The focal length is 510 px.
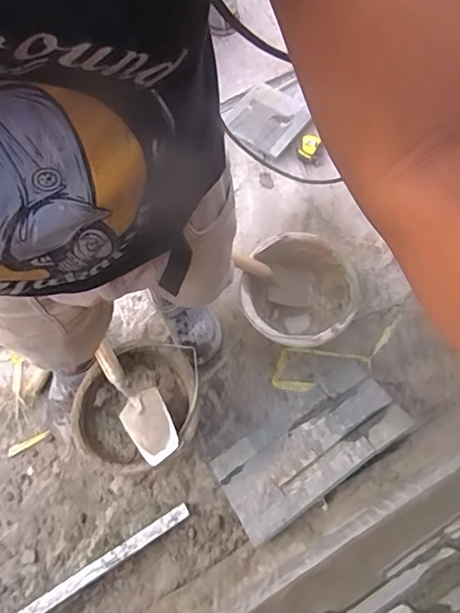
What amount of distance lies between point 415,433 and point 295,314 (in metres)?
0.356

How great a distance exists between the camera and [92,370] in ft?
3.532

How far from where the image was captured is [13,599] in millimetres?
1093

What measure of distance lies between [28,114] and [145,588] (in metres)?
1.081

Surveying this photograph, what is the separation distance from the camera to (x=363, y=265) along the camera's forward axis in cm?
126.5

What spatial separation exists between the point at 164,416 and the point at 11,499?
0.418 m

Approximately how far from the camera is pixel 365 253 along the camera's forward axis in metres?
1.276

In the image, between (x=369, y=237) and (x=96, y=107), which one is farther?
(x=369, y=237)

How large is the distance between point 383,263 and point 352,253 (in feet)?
0.266

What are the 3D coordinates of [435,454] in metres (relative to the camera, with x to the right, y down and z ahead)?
(0.418, 0.295, 1.064)

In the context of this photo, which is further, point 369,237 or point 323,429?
point 369,237

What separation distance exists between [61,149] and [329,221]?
3.678 ft

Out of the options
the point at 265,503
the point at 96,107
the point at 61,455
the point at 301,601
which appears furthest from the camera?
the point at 61,455

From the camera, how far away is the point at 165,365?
1.094m

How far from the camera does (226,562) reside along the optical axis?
3.456 feet

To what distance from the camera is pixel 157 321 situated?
124.9 cm

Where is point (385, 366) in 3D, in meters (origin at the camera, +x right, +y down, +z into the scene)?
(0.360, 0.135, 1.190)

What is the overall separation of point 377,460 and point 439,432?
14.2 centimetres

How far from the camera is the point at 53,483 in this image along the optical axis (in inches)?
45.90

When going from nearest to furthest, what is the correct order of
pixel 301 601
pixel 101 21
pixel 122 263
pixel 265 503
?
pixel 101 21 < pixel 122 263 < pixel 301 601 < pixel 265 503

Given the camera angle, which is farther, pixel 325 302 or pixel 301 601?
pixel 325 302

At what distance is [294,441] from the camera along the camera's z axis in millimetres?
1107

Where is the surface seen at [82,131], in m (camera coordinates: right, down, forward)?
(-0.077, -0.092, 0.262)
